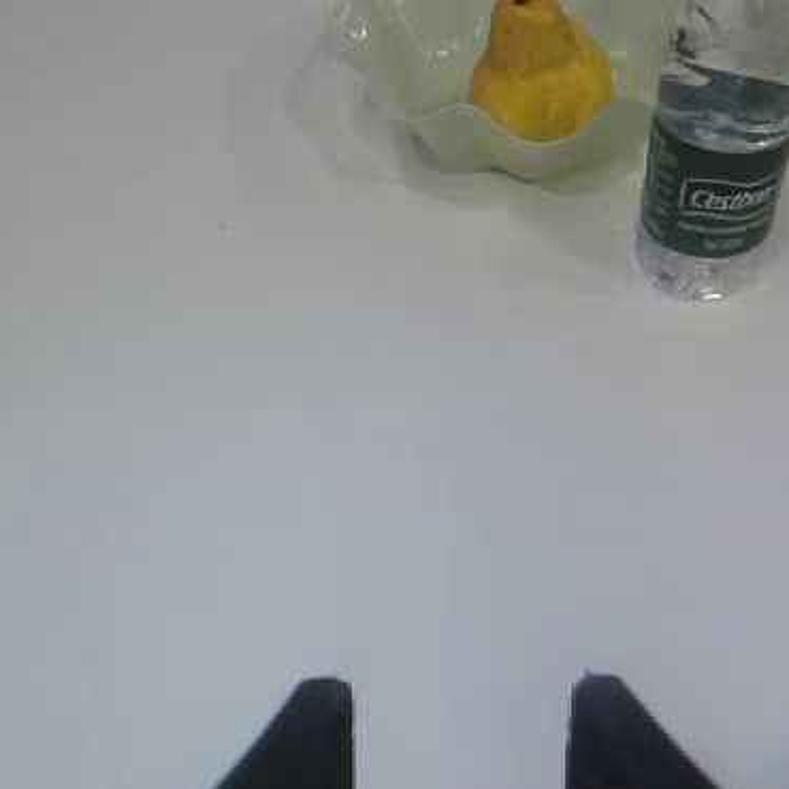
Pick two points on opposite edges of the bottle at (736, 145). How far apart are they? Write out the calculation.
True size ≈ 5.7 cm
Edge pixels: (653, 122), (787, 159)
Apparent size = √((787 - 653)² + (159 - 122)²) = 139 px
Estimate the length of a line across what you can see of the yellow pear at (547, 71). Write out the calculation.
True size ≈ 6.8 cm
Edge pixels: (487, 53), (613, 91)
Apparent size = √((613 - 487)² + (91 - 53)²) = 132 px
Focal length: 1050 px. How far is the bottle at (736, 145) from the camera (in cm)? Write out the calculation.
Distance = focal length × true size / apparent size = 1050 × 5.7 / 139 = 43.1 cm
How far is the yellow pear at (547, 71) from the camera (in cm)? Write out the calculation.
Distance = focal length × true size / apparent size = 1050 × 6.8 / 132 = 54.1 cm
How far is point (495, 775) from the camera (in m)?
0.349
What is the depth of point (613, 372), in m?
0.463
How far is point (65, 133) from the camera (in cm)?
59.2
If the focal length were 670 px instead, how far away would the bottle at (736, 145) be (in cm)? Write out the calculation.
Distance = focal length × true size / apparent size = 670 × 5.7 / 139 = 27.5 cm
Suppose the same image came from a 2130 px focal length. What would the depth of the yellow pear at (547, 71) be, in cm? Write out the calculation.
Distance = focal length × true size / apparent size = 2130 × 6.8 / 132 = 109.7 cm
